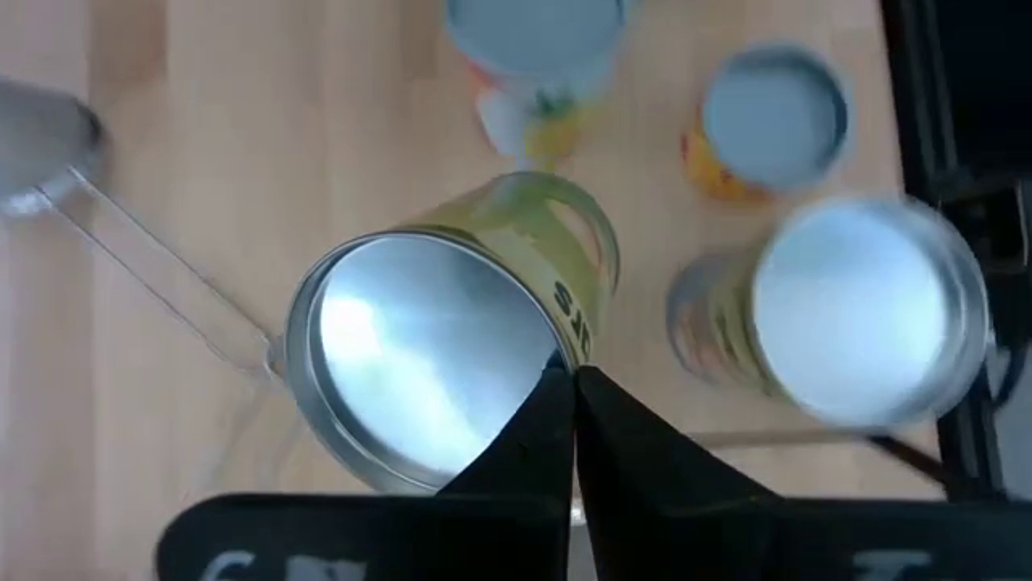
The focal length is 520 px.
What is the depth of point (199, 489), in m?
0.29
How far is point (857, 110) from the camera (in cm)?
30.5
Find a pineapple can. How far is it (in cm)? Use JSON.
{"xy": [536, 45], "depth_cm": 17.9}
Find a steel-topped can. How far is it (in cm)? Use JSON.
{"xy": [832, 315], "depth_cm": 15.0}
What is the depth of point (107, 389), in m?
0.29
